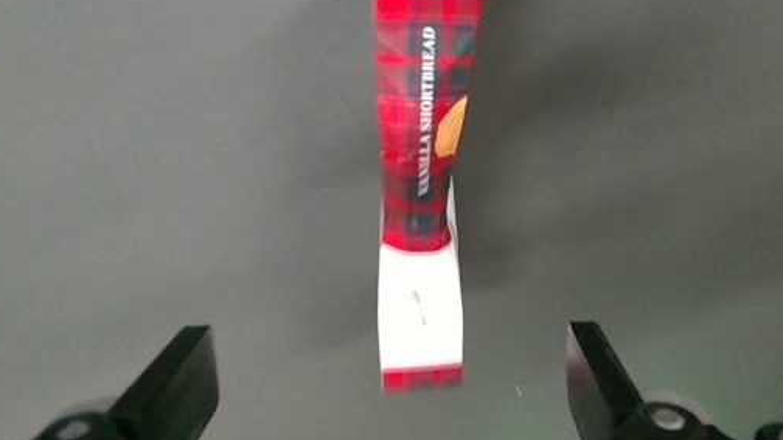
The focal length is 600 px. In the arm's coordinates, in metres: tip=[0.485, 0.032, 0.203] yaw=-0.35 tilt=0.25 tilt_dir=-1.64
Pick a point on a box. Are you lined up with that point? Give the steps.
Box: pixel (423, 160)
Going straight down, the gripper lands at: (384, 167)
Error right in the picture ≈ 0.016 m
Error up in the picture ≈ 0.005 m
Picture right, in the arm's axes = (cos(yaw), sin(yaw)) = (cos(-0.35), sin(-0.35)) = (0.939, -0.343)
Picture up, in the arm's axes = (-sin(yaw), cos(yaw)) = (0.343, 0.939)
Move = error right * picture right + error up * picture up = 0.016 * (0.939, -0.343) + 0.005 * (0.343, 0.939) = (0.017, -0.001) m
Target = tip + move = (0.485, 0.032) + (0.017, -0.001) = (0.502, 0.031) m
Distance to move = sqrt(0.017^2 + (-0.001)^2) = 0.017 m
Lined up (within 0.02 m)? 0.017 < 0.02, so yes
